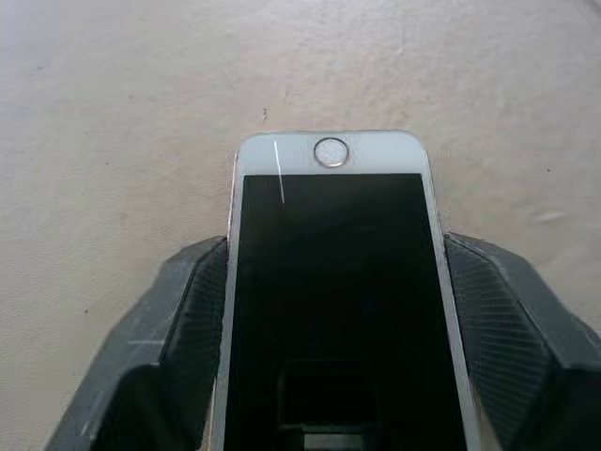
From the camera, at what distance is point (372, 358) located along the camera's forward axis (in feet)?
0.283

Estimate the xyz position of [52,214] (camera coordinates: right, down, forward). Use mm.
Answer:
(-78, -4, 116)

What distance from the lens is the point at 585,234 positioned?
0.106 metres

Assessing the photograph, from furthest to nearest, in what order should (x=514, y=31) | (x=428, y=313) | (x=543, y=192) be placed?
(x=514, y=31) → (x=543, y=192) → (x=428, y=313)

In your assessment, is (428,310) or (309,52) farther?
(309,52)

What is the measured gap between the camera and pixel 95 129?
5.07 inches

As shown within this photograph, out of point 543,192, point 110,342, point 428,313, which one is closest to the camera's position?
point 110,342

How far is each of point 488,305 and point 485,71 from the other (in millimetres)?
94

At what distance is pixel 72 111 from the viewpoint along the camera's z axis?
13.2 centimetres

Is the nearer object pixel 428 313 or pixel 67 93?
pixel 428 313

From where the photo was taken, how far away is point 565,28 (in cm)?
13.4

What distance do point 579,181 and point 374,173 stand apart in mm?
64

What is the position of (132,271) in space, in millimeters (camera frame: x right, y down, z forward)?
(-49, 13, 108)

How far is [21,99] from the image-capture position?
135 millimetres

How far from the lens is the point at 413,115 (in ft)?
0.417

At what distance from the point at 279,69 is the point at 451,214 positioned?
80 mm

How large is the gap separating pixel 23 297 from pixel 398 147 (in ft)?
0.386

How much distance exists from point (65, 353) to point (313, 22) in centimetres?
13.9

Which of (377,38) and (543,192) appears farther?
(377,38)

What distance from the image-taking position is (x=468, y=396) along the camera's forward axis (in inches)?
3.19

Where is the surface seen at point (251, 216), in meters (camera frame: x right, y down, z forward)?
(-0.014, -0.003, 0.104)

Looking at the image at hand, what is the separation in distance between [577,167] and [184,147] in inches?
4.97

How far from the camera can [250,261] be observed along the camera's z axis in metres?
0.098
